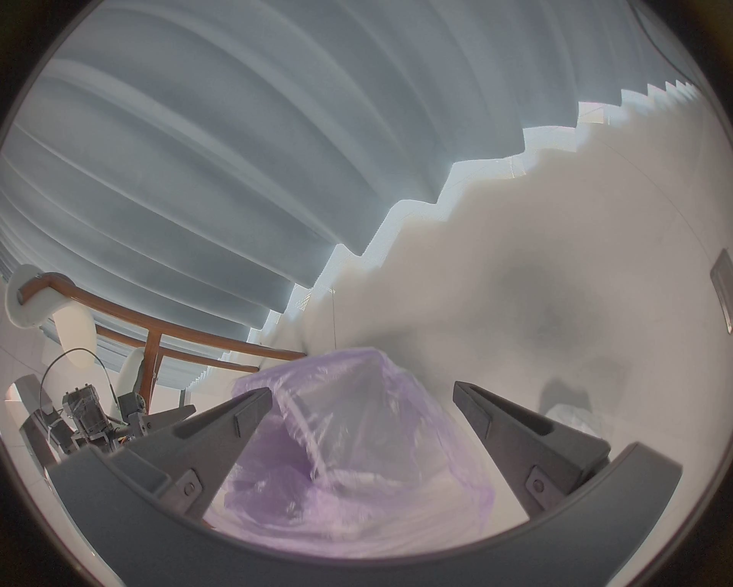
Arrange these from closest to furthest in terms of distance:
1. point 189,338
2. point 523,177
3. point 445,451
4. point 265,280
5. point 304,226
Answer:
point 445,451 < point 523,177 < point 189,338 < point 304,226 < point 265,280

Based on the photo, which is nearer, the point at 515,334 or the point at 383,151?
the point at 515,334

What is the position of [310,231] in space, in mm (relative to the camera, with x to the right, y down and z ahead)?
(-146, -168, 507)

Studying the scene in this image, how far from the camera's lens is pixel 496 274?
28.1 centimetres

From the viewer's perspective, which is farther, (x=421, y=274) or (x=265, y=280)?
(x=265, y=280)

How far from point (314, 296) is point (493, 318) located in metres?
0.494

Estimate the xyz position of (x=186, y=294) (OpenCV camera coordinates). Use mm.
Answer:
(-609, 0, 527)

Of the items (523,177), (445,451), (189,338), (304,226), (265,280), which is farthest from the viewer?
(265,280)

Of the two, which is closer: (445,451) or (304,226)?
(445,451)

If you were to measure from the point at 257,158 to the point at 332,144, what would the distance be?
0.152 metres

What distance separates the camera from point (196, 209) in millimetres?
320

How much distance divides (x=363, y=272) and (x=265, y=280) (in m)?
0.322

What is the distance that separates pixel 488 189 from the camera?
324 millimetres

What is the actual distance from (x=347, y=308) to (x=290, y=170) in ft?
1.072

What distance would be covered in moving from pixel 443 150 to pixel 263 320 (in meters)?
0.807

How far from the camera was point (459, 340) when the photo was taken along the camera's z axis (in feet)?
0.971

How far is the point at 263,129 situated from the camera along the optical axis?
0.827ft

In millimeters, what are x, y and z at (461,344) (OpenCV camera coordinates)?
(155, 81, 291)

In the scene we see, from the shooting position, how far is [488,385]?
245 mm

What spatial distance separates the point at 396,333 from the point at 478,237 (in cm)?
23.6

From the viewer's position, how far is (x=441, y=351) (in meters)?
0.308

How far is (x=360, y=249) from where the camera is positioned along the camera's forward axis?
0.479 m

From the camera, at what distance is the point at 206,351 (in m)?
0.884
